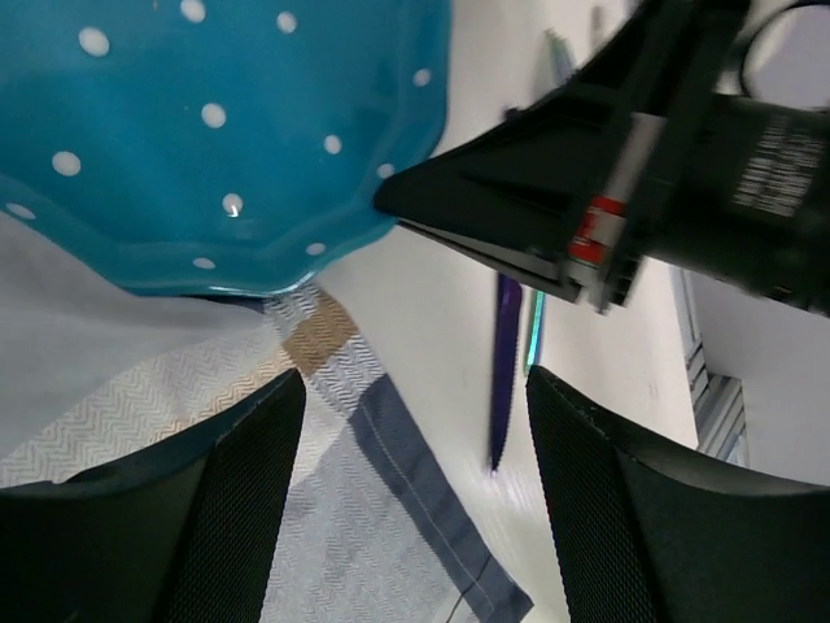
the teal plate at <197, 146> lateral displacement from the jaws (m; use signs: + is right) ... -0.07
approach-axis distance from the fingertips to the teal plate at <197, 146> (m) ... 0.07
